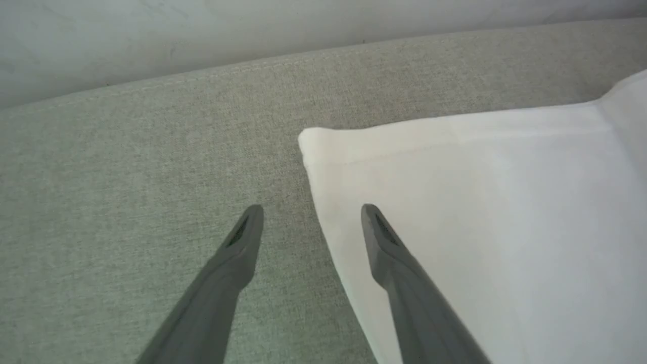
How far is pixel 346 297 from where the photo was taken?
11.9 cm

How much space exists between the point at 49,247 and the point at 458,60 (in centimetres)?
26.4

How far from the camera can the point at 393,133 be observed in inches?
5.79

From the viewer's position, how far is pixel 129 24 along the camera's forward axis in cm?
21.1

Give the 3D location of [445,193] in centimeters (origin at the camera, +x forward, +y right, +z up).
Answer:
(13.7, 6.8, -1.0)

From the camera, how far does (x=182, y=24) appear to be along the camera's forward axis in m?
0.22

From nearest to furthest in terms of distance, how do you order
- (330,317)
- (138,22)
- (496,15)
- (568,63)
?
(330,317) < (568,63) < (138,22) < (496,15)

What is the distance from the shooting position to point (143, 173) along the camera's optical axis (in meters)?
0.13

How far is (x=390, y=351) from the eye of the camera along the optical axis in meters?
0.11

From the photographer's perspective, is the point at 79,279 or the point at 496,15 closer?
the point at 79,279

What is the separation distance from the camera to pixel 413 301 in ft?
0.20

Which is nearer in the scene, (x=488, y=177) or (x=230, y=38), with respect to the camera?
(x=488, y=177)

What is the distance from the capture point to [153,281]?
11.9 cm

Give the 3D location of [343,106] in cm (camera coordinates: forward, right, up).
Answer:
(15.1, 1.3, 4.1)

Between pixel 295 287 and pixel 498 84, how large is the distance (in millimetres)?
176

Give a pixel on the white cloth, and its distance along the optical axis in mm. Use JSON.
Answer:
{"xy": [479, 202], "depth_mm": 135}

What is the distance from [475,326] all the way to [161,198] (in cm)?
17.0

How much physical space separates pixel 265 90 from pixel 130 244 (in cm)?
11.1
